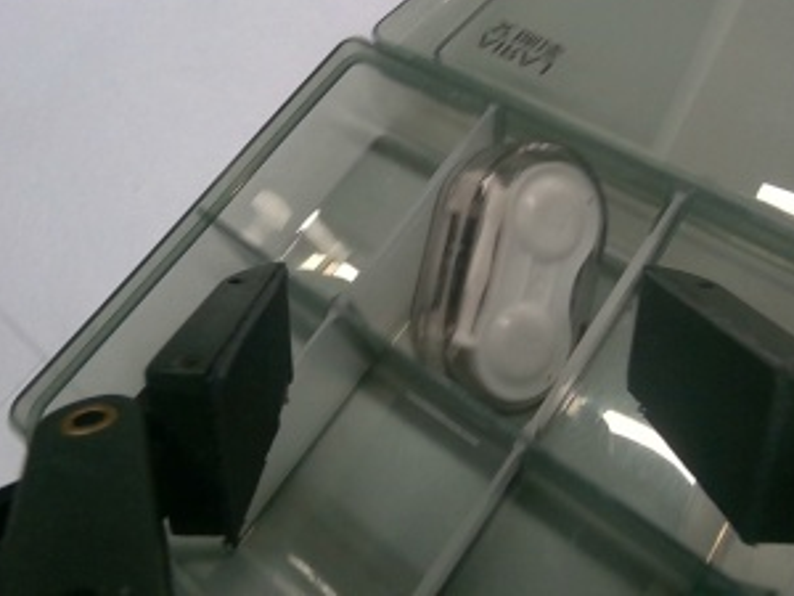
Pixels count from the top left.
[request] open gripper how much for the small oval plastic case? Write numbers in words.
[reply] four centimetres
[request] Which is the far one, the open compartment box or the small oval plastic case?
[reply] the open compartment box
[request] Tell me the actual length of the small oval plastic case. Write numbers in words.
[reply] six centimetres
